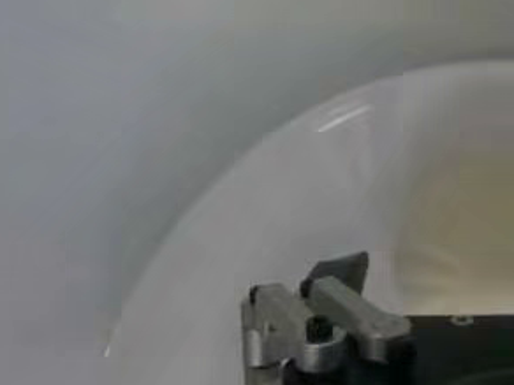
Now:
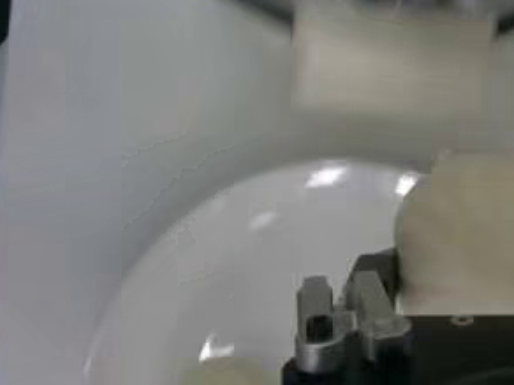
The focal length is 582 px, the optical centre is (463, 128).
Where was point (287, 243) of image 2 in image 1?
[416, 207]
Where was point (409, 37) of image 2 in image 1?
out of view
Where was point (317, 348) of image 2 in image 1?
on the gripper
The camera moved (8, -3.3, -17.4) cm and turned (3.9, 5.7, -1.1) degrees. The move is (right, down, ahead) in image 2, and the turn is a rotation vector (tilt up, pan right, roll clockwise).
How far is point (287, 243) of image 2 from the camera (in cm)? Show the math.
Same point in image 1: (416, 207)
Lens distortion: small
With the camera's turn undone = (416, 207) rotated by (-3.9, -5.7, 1.1) degrees = (354, 248)
Shift in x = 354 - 287 = 67 px
Pixels from centre = 354 - 463 = -109 px
Depth = (focal length * move right - pixels from centre * move ahead) / shift = (582 * 8 - (-109) * (-17.4)) / 67 = (4656 - 1896.6) / 67 = 2759.4 / 67 = 41.2 cm
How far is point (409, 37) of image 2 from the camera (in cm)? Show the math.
Same point in image 1: out of view, so can't triangulate
Estimated depth: about 24.8 cm
